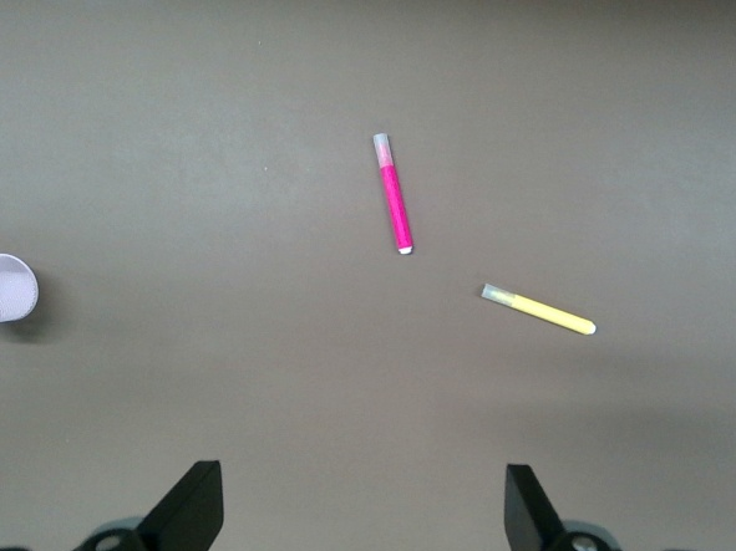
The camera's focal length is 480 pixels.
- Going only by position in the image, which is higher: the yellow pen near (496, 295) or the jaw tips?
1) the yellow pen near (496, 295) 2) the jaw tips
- 1
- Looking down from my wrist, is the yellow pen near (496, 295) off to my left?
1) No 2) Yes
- 1
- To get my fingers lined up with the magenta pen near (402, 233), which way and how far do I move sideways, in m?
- right by 0.016 meters
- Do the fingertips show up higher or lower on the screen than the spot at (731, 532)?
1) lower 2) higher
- 2
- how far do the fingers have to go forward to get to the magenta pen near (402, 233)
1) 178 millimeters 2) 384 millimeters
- 2
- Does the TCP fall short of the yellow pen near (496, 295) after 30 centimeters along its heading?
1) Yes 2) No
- 1
